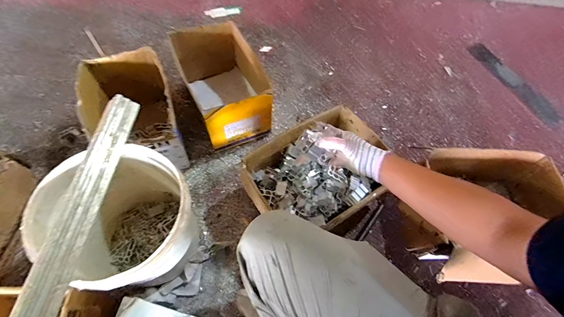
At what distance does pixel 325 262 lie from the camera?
1.481ft

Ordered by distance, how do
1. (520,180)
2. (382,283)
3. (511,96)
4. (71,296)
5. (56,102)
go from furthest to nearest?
1. (511,96)
2. (56,102)
3. (520,180)
4. (71,296)
5. (382,283)

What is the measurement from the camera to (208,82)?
1.098 meters

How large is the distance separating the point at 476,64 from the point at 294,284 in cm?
137.5

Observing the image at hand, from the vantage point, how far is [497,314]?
815mm

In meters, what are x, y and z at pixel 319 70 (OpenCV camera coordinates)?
(0.160, -0.381, 1.239)

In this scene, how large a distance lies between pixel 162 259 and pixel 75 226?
0.167m

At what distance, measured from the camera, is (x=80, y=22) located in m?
1.302

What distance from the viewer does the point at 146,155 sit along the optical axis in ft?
2.149

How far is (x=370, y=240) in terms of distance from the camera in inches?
35.95

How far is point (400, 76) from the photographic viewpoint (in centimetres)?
124.5

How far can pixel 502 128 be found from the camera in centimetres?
114.3

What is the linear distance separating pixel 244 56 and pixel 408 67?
74.8 centimetres

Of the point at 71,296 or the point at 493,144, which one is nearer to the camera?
the point at 71,296

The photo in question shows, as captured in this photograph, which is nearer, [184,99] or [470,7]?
[184,99]

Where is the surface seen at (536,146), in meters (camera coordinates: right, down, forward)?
(0.982, -0.048, 1.108)

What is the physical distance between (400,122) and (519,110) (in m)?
0.517

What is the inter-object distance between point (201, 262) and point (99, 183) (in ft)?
1.225

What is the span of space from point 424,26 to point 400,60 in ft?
0.971

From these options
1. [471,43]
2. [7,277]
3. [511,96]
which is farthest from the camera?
[471,43]

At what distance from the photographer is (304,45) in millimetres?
1309

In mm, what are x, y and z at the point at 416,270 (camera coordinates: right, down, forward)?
(405, 338, 863)

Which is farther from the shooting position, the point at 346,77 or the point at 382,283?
the point at 346,77
